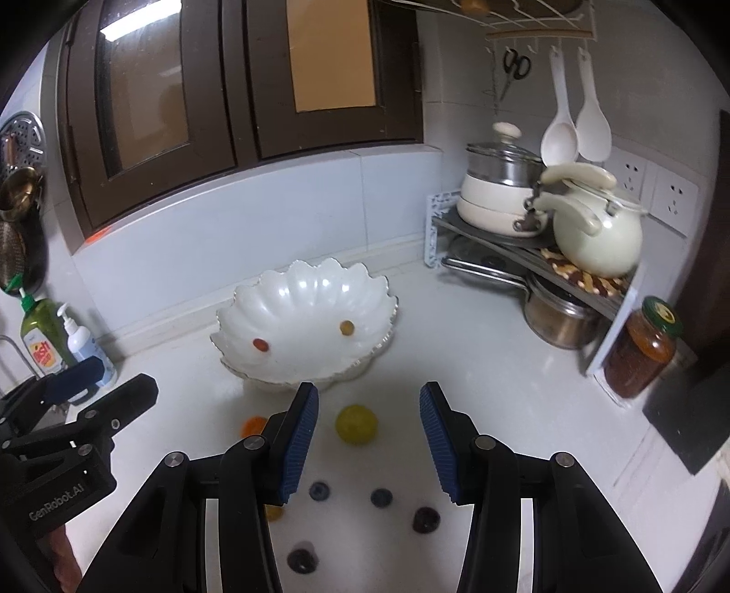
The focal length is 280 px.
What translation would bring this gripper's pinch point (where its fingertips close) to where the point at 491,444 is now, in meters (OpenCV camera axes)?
(0.034, 0.001, -0.060)

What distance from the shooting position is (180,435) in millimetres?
310

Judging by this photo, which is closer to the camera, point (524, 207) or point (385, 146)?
point (524, 207)

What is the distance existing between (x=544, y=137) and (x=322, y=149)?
40.8 cm

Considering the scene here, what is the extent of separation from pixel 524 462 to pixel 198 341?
54.5cm

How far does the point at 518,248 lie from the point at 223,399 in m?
0.511

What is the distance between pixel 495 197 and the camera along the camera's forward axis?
0.393 metres

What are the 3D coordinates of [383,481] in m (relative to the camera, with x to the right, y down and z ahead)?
(0.016, 0.184, 0.270)

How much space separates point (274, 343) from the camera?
0.440 meters

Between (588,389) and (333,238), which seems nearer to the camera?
(588,389)

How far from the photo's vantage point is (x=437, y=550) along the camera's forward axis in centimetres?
20.0

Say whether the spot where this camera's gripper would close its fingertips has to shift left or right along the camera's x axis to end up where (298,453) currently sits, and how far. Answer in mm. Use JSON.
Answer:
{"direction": "left", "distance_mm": 25}

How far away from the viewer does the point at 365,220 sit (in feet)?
1.771

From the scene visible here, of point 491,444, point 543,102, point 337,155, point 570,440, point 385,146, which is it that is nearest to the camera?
point 491,444

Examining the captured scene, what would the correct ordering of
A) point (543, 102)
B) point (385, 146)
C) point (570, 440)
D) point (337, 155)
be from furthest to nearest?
point (385, 146), point (337, 155), point (543, 102), point (570, 440)

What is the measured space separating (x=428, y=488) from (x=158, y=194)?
630mm

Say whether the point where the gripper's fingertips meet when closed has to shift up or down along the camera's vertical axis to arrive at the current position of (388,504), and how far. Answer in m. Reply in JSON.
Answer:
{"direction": "down", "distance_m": 0.165}

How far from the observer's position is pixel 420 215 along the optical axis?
1.918ft

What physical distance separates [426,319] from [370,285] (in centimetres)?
11.1

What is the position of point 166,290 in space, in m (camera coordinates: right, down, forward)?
(-0.384, -0.044, 0.432)

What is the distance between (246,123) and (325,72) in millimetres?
186

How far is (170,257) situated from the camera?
404 millimetres

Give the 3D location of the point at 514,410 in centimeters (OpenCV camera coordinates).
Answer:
(19.3, 12.9, 32.3)

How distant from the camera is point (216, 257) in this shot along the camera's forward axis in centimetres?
44.8

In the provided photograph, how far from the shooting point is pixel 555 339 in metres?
0.390

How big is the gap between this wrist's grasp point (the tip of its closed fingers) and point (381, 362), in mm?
282

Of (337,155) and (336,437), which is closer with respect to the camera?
(336,437)
